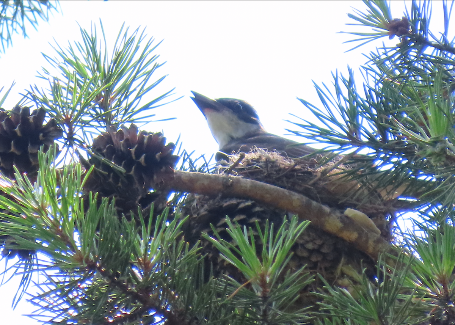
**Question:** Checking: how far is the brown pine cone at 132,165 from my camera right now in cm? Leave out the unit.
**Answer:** 38.2

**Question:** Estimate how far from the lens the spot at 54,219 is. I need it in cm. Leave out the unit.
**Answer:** 33.2

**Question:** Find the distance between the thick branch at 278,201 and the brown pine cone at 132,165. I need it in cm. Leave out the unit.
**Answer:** 9.6

